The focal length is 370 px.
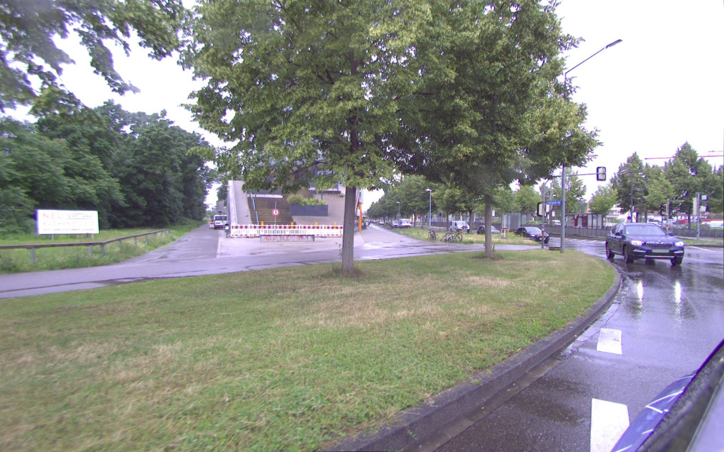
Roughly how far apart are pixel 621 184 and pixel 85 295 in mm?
76631

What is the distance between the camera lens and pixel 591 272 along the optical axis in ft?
35.0

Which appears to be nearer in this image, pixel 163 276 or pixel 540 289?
pixel 540 289

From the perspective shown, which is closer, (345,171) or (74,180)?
(345,171)

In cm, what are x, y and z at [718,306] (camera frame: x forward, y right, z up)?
(666, 644, -145)

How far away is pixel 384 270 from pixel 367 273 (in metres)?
1.33

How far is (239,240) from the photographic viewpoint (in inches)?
1068

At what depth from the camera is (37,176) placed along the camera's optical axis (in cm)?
3021

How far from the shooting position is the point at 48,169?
3113cm

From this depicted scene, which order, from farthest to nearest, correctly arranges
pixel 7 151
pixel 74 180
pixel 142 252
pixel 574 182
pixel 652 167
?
pixel 652 167 > pixel 574 182 > pixel 74 180 > pixel 7 151 > pixel 142 252

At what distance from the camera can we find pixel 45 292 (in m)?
7.84

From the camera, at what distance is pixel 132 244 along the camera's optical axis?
17190 mm

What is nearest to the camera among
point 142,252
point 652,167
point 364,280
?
point 364,280

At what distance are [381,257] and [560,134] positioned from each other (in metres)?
8.38

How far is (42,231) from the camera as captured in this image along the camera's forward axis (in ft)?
75.0

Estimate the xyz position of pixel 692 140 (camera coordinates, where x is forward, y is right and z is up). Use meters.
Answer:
(54.07, 48.48, 11.25)

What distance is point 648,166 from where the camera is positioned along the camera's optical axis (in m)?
61.9

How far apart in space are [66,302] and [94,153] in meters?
38.2

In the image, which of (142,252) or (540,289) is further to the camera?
(142,252)

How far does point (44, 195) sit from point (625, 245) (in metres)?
41.0

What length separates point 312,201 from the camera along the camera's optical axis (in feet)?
130

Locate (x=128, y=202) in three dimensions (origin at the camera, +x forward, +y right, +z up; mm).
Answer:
(47869, -29296, 2375)

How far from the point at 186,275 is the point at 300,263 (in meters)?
4.34
